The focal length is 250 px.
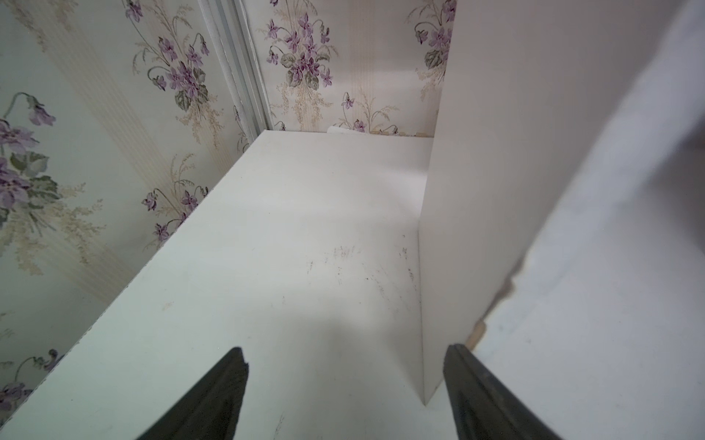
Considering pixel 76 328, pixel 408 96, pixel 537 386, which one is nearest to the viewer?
pixel 537 386

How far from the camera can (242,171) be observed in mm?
362

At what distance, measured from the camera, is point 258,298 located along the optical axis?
0.219 m

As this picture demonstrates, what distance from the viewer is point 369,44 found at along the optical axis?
1.214 ft

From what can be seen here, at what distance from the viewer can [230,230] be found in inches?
11.04

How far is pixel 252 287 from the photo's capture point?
0.227 m

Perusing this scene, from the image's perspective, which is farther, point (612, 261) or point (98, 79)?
point (98, 79)

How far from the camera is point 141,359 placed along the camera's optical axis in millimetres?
191

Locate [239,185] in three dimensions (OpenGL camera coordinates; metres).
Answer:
(-0.150, 0.041, -0.338)

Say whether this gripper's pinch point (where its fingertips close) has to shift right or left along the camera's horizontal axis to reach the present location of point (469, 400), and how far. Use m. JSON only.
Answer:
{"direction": "right", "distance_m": 0.039}

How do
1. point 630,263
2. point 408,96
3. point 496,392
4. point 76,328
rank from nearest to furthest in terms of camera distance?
point 496,392
point 630,263
point 76,328
point 408,96

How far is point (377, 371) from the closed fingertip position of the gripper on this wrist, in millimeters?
96

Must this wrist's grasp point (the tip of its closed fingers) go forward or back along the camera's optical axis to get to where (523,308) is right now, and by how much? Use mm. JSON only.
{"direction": "back", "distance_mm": 29}

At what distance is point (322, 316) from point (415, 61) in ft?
1.187

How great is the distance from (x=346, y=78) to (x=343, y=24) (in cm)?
6.9

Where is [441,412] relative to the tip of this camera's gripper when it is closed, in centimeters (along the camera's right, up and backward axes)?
(5.9, -6.5, -6.0)

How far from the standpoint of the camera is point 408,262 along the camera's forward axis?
234 millimetres

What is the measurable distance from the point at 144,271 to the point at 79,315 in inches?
2.79

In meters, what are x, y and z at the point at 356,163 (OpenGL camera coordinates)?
(0.012, 0.073, -0.356)

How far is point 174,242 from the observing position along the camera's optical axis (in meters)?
0.274

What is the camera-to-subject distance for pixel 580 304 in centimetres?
19.5

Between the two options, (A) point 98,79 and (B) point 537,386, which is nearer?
(B) point 537,386

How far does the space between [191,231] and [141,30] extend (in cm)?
21.7

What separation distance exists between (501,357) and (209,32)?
0.502 meters

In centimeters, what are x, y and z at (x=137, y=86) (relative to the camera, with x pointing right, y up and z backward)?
(-23.8, 13.8, -27.7)

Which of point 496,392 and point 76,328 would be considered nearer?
point 496,392

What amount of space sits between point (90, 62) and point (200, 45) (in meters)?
0.150
